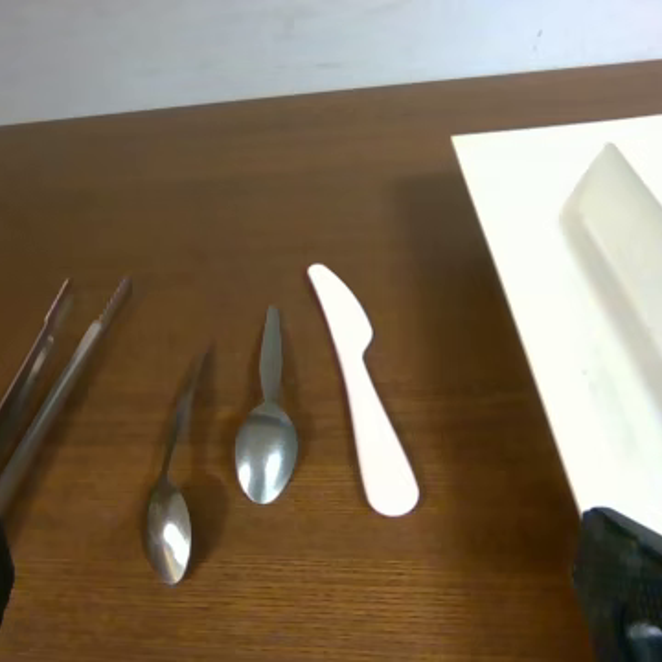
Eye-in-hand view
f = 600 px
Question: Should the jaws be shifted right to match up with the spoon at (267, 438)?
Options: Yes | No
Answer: No

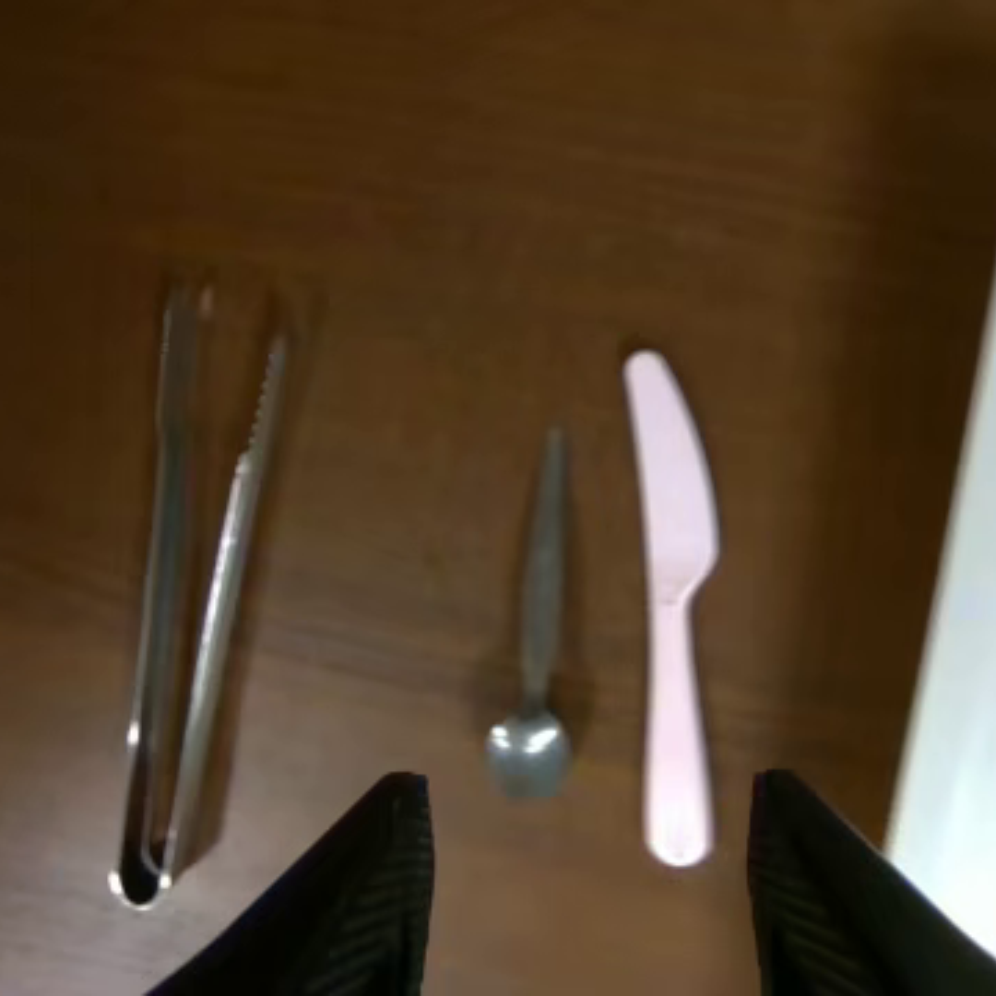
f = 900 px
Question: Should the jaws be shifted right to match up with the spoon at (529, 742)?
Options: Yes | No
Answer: No

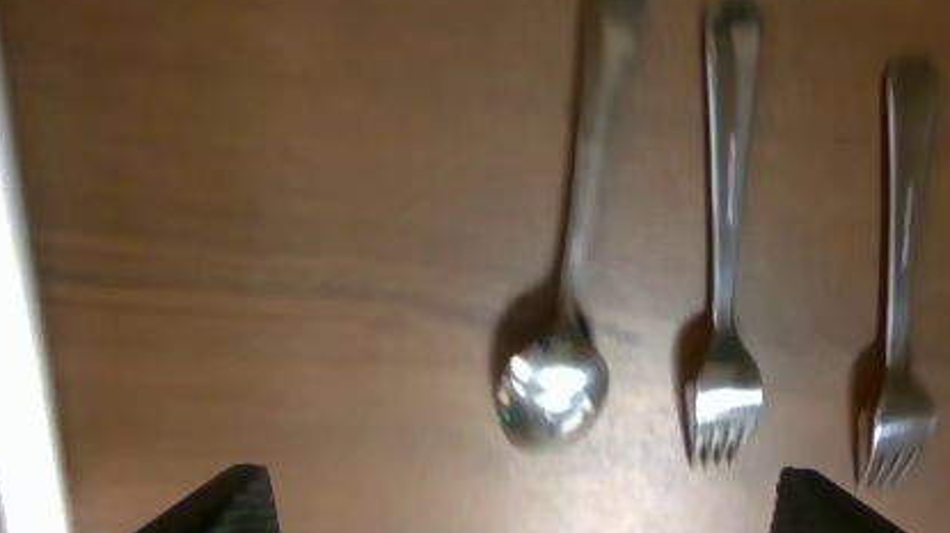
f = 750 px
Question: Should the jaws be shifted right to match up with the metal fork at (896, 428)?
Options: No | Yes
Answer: Yes

